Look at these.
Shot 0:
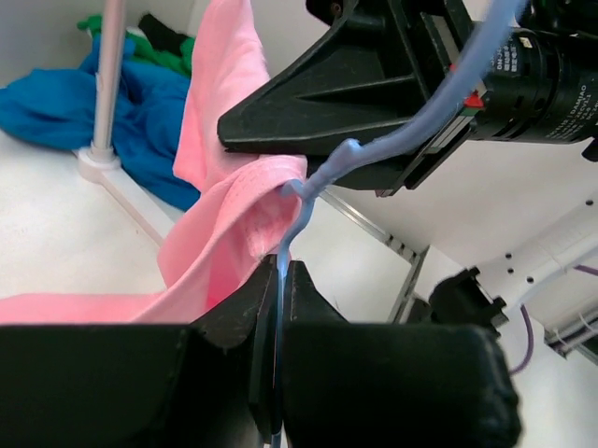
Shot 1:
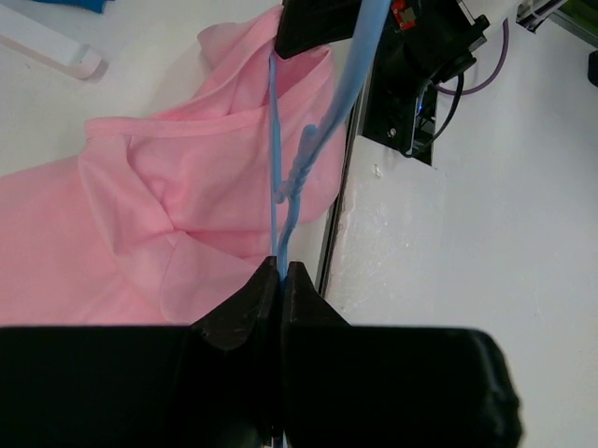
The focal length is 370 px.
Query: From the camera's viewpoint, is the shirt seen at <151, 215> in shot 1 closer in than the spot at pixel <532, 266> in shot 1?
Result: Yes.
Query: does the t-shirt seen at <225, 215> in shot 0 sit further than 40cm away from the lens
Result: No.
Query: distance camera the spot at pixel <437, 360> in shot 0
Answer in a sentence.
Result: Its depth is about 3.2cm.
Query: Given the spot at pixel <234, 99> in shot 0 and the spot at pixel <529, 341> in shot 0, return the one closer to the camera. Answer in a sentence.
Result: The spot at pixel <234, 99> in shot 0 is closer.
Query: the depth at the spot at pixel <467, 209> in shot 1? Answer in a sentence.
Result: It's about 51.8cm away.
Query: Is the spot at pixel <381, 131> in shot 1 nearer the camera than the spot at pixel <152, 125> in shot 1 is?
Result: No.
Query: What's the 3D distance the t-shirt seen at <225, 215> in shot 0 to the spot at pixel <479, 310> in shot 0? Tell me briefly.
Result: About 39.0cm.
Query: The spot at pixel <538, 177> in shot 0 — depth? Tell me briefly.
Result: Roughly 62.9cm.
